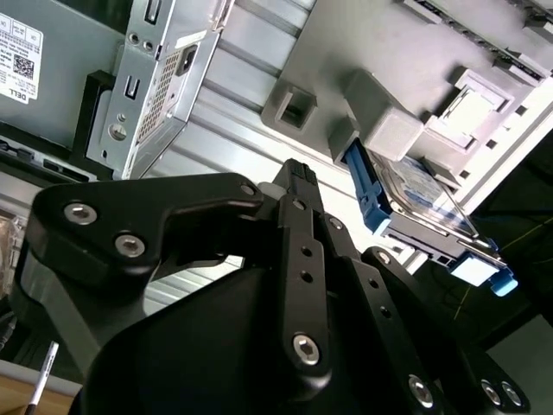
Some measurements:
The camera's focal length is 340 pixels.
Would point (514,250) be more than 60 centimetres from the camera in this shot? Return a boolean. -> true
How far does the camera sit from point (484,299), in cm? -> 152.4
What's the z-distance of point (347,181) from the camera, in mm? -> 386
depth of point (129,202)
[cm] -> 8.3
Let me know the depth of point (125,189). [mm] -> 87
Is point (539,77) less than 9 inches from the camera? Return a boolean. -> false
